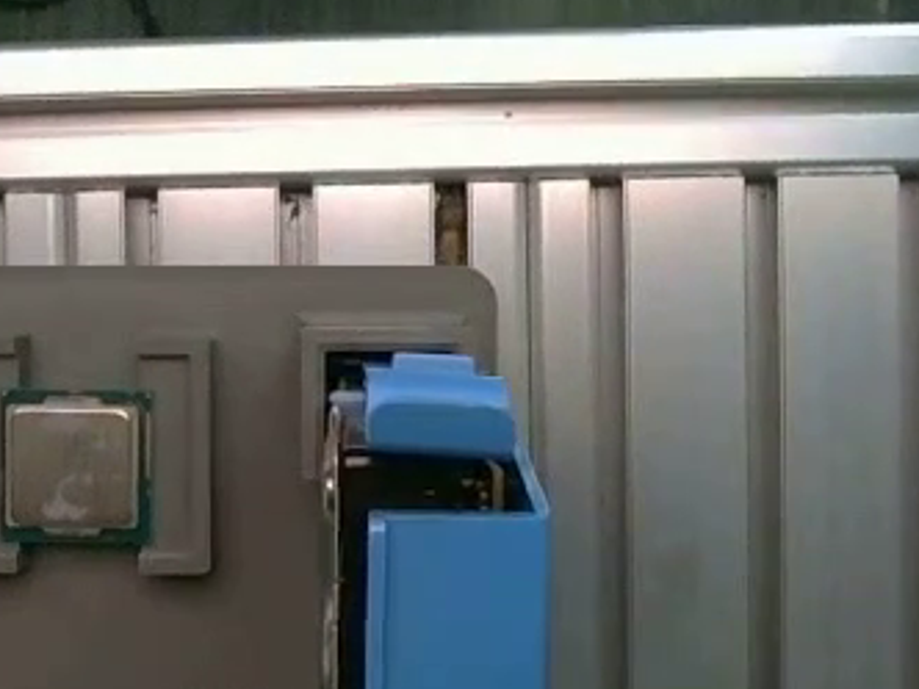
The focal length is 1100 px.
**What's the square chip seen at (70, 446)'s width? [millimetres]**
35 millimetres.

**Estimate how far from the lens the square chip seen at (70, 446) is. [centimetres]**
26.4 centimetres.

